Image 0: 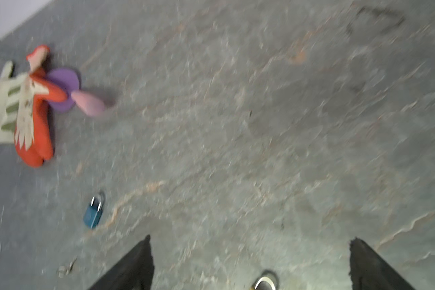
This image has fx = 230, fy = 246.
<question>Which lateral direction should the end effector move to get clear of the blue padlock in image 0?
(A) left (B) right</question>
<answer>(B) right</answer>
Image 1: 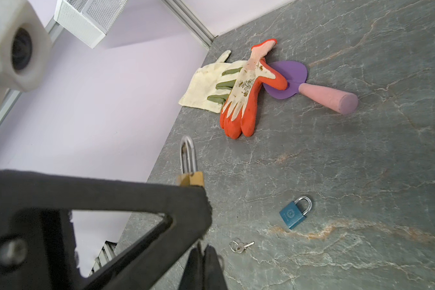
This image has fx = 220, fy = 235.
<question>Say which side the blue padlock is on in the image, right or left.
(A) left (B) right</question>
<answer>(B) right</answer>
